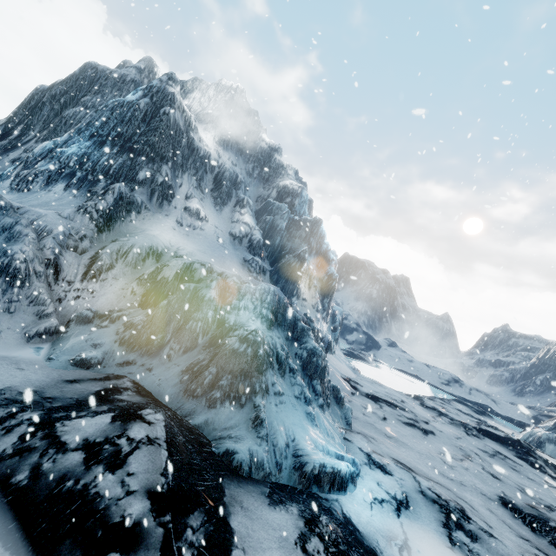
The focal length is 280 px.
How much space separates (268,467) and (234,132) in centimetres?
3794

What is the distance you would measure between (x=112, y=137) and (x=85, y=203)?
986cm

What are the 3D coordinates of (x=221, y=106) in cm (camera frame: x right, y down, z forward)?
(-710, -2174, 3522)

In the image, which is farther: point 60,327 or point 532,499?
point 532,499

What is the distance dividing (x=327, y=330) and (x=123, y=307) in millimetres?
23289

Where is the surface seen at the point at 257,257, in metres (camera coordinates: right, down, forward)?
(-1.94, -1.94, 26.45)

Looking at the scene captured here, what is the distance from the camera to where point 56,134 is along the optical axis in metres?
27.6

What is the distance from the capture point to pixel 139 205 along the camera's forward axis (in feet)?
64.9

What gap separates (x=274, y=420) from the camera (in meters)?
9.88

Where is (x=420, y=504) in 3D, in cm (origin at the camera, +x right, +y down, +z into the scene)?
(504, 798, 980)

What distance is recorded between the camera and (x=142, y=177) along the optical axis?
69.6 ft

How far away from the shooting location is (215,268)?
14312 mm

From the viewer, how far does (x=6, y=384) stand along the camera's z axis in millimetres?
7699

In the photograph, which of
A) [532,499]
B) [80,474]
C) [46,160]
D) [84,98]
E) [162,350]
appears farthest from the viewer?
[84,98]

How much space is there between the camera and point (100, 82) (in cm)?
3041

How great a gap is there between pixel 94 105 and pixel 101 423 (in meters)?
35.1

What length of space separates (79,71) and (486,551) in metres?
48.4

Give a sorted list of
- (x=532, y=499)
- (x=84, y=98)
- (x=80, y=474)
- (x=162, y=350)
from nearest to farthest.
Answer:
(x=80, y=474) < (x=162, y=350) < (x=532, y=499) < (x=84, y=98)

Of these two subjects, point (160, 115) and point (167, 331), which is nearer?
point (167, 331)

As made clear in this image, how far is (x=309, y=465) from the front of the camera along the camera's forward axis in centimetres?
845

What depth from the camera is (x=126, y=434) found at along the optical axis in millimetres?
6211

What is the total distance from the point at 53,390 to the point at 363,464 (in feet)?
35.8

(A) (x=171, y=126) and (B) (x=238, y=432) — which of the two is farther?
(A) (x=171, y=126)
